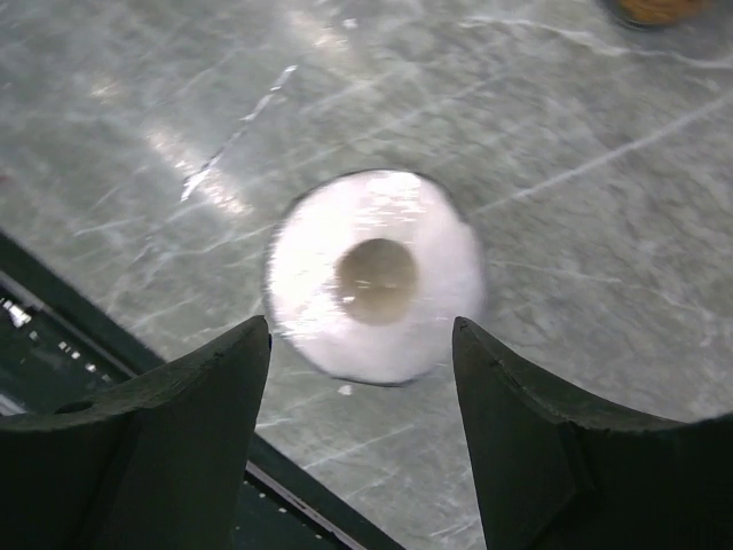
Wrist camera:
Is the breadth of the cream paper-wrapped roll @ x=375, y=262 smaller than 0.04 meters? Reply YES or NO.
NO
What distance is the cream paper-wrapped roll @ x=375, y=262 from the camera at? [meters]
0.193 meters
